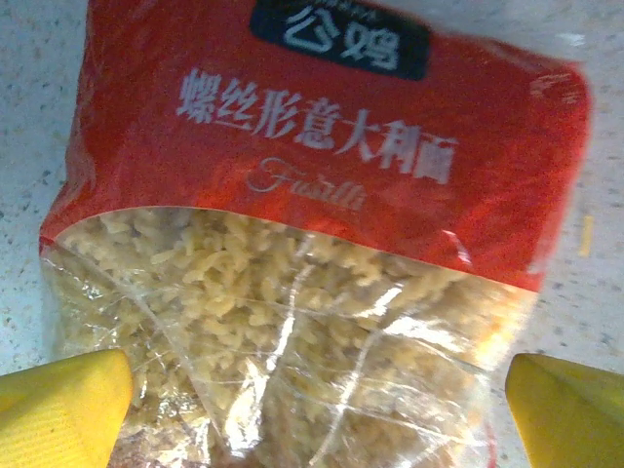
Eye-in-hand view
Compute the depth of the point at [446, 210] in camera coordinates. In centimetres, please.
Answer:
10
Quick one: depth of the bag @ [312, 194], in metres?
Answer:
0.10
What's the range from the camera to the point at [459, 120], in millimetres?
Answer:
103
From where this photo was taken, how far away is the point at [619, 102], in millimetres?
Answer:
151
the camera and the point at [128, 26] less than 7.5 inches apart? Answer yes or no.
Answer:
yes
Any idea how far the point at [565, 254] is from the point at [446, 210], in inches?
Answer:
3
